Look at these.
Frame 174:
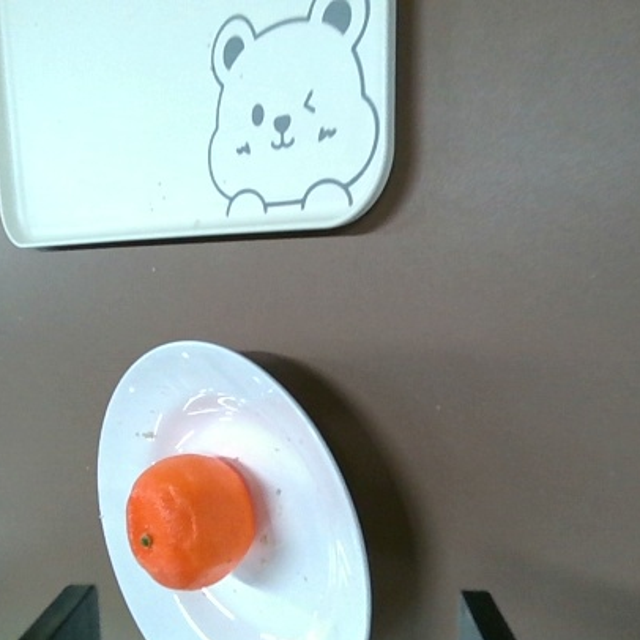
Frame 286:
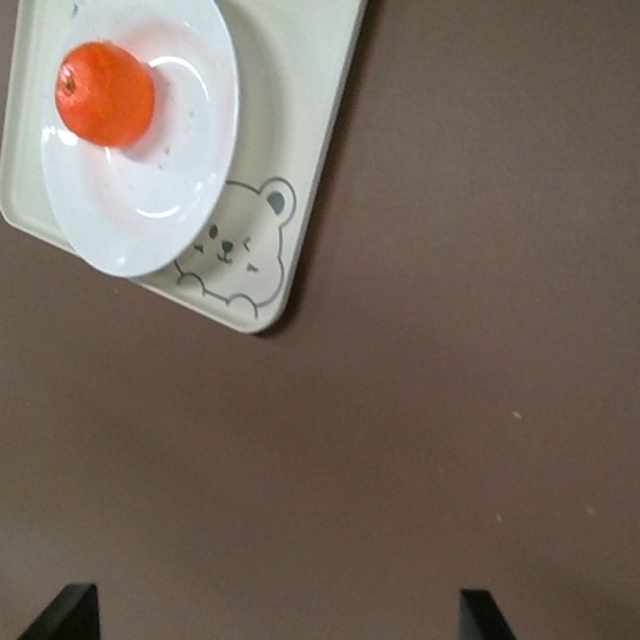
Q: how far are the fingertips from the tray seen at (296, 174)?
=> 32.6 centimeters away.
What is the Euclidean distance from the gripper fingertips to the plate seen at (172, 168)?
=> Around 40.7 centimeters to the plate seen at (172, 168).
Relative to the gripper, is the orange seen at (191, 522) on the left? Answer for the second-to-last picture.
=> yep
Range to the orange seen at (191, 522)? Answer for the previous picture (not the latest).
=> Somewhere near 31.8 centimeters.
